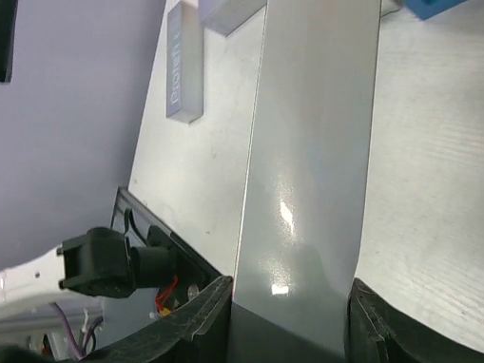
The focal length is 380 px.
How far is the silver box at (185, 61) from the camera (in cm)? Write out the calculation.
True span ≈ 5.2 cm
Edges: (167, 61), (203, 61)
Span in pixels = 203 - 167 = 36 px
Depth = focal length * true span / span in pixels = 380 * 5.2 / 36 = 54.9 cm
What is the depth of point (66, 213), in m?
0.728
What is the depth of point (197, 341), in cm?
8.6
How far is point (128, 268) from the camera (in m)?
0.492
